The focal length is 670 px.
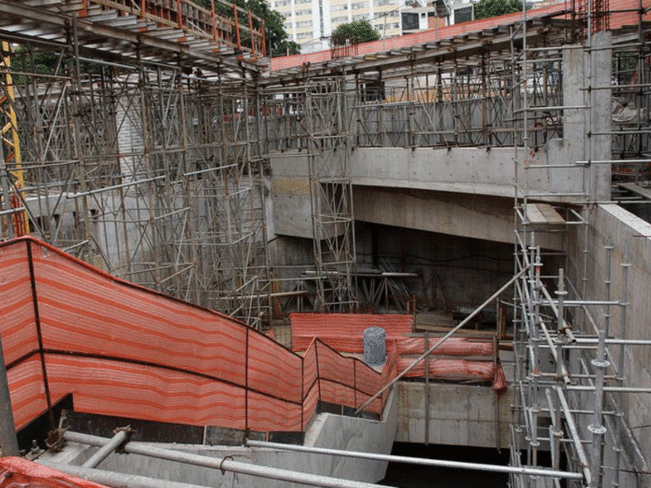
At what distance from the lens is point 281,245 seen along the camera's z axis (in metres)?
23.4

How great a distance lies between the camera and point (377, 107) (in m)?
22.8

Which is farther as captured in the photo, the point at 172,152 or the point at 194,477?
the point at 172,152

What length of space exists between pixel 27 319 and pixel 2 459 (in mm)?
1656

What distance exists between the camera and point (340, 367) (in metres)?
12.8

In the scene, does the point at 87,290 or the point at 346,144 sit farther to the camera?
the point at 346,144

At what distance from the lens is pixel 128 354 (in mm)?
5498

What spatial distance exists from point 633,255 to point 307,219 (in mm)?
14497

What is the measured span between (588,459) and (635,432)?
697 millimetres

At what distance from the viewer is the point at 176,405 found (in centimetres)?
629

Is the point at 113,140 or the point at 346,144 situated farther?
the point at 346,144

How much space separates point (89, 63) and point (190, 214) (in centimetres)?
420

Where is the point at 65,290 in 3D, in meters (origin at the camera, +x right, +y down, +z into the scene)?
(-1.86, 0.33, 4.77)

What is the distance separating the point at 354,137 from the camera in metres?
22.4

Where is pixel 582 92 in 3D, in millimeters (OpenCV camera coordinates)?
(4333, -2552, 11326)

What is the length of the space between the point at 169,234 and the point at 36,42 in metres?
9.45

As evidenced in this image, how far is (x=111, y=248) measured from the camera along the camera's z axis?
19.4m

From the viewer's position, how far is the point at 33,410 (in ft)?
14.8

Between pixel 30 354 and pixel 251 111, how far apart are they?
26748 millimetres

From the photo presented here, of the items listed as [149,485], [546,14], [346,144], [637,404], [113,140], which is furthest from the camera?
[346,144]

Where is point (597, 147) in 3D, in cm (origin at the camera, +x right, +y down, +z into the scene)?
(453, -161, 1122)

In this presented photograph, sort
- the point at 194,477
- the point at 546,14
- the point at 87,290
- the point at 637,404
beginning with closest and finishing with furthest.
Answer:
the point at 87,290 < the point at 194,477 < the point at 637,404 < the point at 546,14

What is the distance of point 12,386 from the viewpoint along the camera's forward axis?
4401mm
